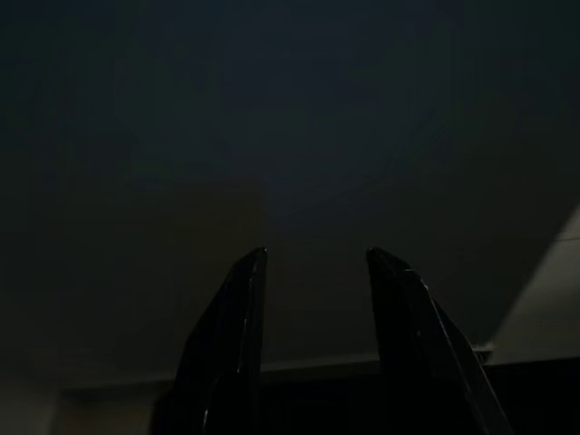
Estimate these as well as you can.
Estimate the distance that separates the surface at (413,274) and the surface at (432,313). In millimeters, please. Write numbers in words. Answer: fifteen millimetres
Tell me the distance from the camera to the surface at (413,274). In millimeters, please. Write numbers in words. Answer: ninety-one millimetres
What's the distance from my viewpoint to the surface at (432,313)? In millimeters, please. Write numbers in words. Answer: seventy-seven millimetres
